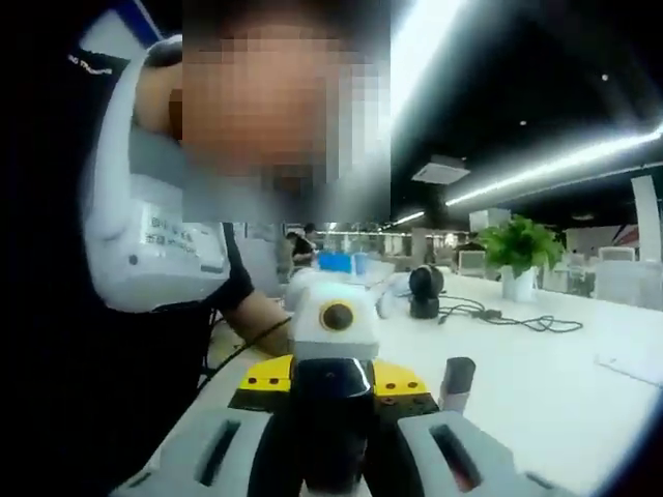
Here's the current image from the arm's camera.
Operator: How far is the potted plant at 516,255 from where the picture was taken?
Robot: 57.9 cm
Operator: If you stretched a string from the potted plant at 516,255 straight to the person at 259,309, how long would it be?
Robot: 79.1 cm
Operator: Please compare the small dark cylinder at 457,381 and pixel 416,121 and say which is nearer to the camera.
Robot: The small dark cylinder at 457,381
